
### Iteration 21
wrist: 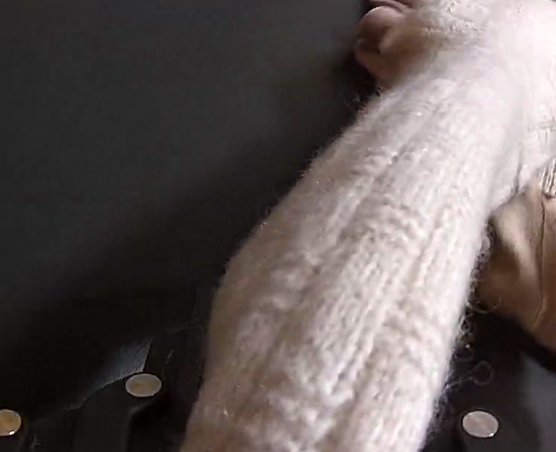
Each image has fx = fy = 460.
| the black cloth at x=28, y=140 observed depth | 20.1 cm |

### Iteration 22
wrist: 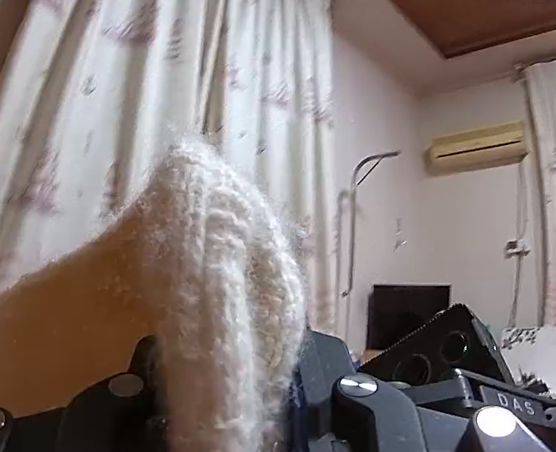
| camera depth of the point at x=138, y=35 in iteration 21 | 27.4 cm |

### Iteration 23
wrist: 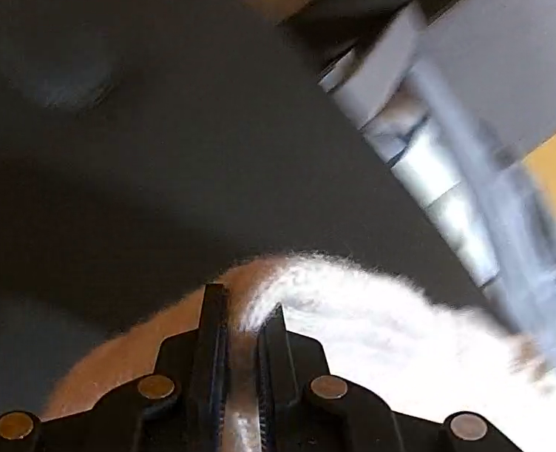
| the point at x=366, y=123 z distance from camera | 58.5 cm |
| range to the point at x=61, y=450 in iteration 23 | 6.7 cm |
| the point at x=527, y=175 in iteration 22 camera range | 278.1 cm |
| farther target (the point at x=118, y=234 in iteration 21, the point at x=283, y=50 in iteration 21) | the point at x=283, y=50 in iteration 21 |
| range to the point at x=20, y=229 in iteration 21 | 17.8 cm |
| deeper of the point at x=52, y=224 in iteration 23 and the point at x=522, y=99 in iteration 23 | the point at x=522, y=99 in iteration 23 |
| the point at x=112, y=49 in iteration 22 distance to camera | 145.7 cm |
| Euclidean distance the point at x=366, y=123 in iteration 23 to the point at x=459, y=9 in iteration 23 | 50.8 cm |
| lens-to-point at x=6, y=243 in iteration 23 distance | 22.7 cm |
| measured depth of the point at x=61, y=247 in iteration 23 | 25.1 cm |
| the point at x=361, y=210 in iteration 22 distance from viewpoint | 260.8 cm |
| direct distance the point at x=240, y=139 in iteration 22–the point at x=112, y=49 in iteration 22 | 62.6 cm |
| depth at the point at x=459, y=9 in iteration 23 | 85.6 cm |
